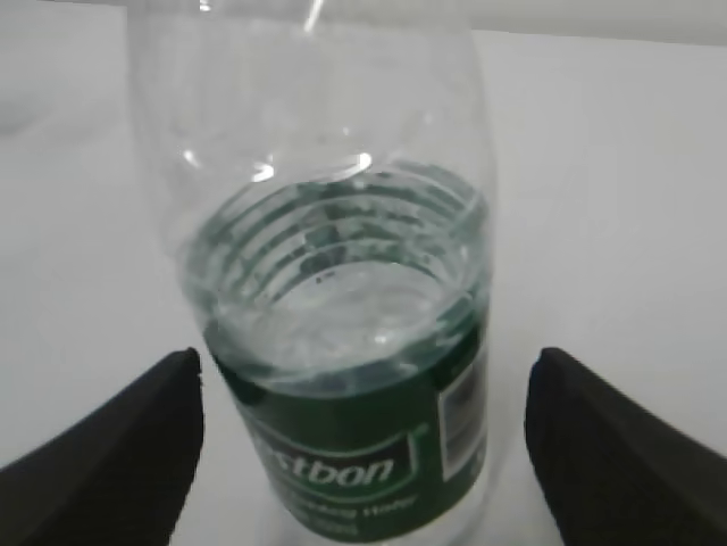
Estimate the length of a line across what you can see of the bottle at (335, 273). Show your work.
True size ≈ 13.5 cm
Edge pixels: (178, 273), (491, 273)
Size in pixels = 491 - 178 = 313 px
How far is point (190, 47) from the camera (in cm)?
47.9
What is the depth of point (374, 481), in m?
0.105
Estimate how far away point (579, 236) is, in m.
0.233
